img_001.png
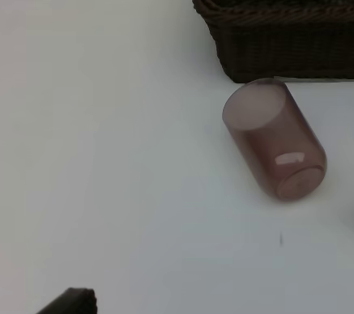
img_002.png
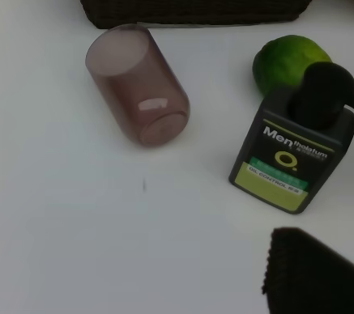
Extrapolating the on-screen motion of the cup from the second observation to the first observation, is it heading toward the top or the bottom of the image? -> the bottom
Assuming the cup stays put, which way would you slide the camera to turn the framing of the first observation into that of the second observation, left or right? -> right
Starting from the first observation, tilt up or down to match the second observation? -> down
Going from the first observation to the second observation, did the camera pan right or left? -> right
